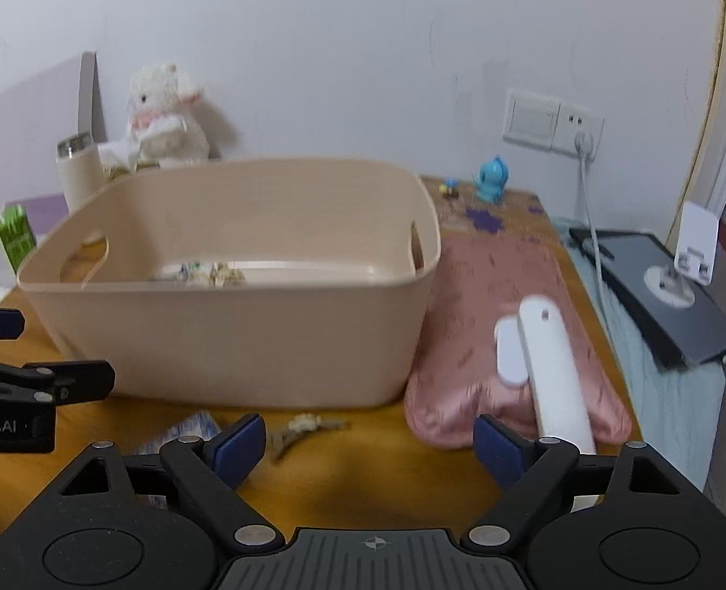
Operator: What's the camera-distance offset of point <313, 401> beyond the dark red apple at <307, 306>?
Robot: not visible
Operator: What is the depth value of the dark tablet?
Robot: 411 mm
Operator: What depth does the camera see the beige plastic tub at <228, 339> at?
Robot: 209 mm
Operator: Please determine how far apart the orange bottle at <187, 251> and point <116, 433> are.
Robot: not found
